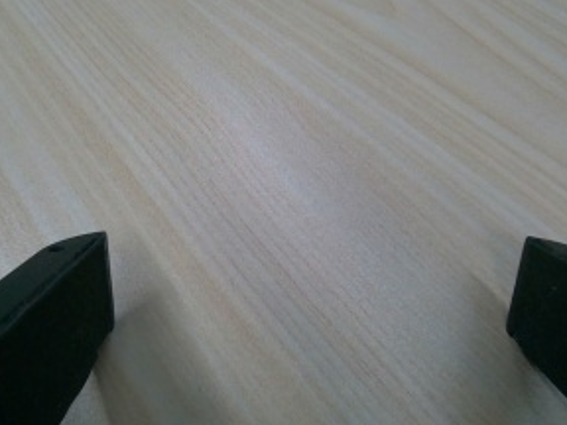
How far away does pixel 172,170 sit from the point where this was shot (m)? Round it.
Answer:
0.12 m
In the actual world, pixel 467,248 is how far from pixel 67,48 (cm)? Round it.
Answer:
14 cm
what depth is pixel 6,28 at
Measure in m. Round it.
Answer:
0.14 m
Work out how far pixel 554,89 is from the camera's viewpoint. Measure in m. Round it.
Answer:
0.14 m
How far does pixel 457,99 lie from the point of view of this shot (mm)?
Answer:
132 mm
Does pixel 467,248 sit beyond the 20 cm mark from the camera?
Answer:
No
